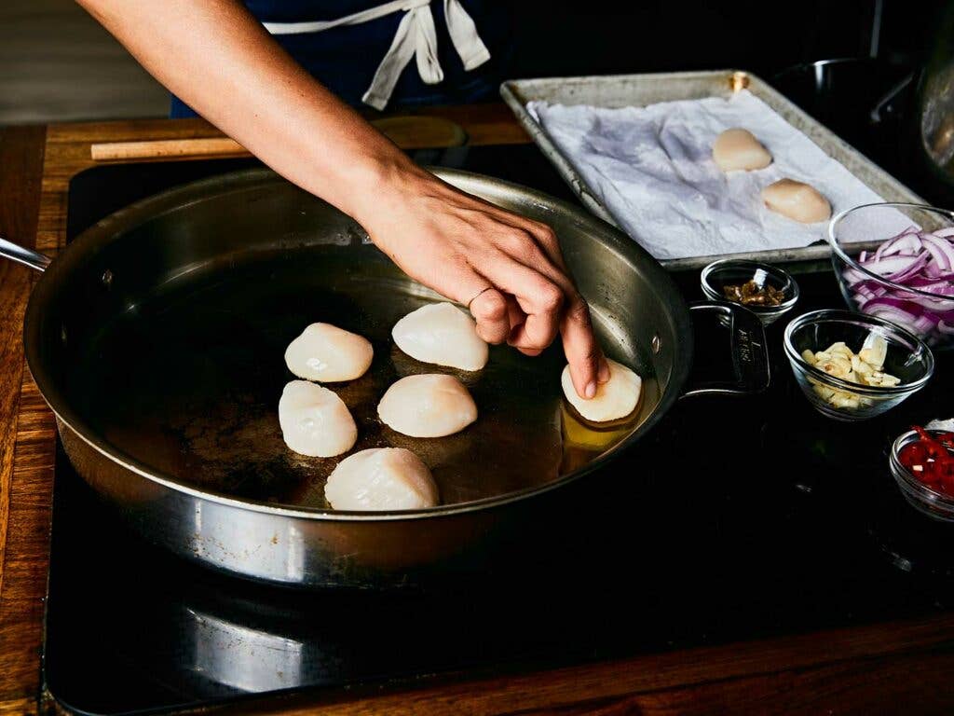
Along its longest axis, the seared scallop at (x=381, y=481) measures 4.7 cm.
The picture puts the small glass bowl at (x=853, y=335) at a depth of 72.5 cm.
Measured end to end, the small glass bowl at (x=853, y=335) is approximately 7.5 cm.
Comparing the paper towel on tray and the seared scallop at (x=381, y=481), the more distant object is the paper towel on tray.
